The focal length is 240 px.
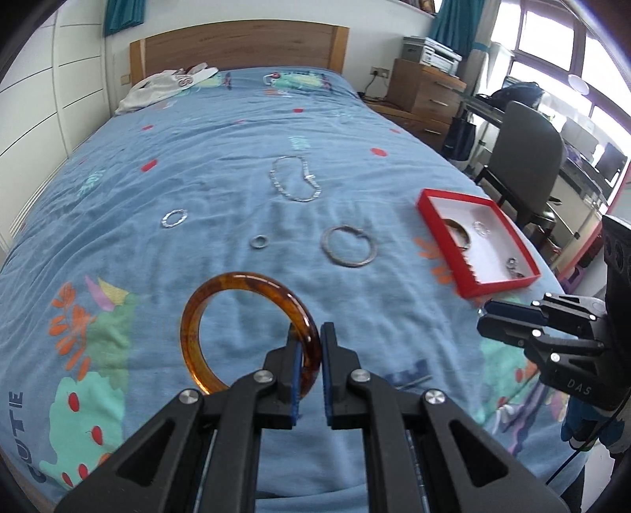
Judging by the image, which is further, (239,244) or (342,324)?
(239,244)

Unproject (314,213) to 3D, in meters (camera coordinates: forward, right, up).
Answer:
(0.343, 0.002, 0.075)

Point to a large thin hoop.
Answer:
(348, 251)

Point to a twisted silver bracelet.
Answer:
[174,218]

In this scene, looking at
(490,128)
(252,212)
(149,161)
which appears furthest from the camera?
(490,128)

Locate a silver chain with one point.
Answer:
(294,177)

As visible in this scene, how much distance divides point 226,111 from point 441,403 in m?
0.913

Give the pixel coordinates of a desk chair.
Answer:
(523, 158)

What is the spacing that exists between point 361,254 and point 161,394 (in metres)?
0.283

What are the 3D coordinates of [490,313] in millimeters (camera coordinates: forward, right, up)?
(153, 142, -38)

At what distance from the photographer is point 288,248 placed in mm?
300

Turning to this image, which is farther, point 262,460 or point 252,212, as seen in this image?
point 252,212

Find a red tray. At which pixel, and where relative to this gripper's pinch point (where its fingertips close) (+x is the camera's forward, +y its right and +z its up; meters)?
(433, 221), offset (0.225, 0.197, 0.106)

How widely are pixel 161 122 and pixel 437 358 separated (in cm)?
97.9

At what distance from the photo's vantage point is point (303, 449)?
16.5cm

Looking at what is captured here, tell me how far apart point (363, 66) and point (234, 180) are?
1.821m

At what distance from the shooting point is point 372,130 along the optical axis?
2.241ft

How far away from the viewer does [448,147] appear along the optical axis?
1.455 m

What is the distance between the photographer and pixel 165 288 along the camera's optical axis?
0.801 feet

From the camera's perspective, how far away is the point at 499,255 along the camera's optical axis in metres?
0.356

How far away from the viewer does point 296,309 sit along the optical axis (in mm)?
110

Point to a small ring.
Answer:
[259, 241]

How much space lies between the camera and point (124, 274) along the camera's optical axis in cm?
24.3
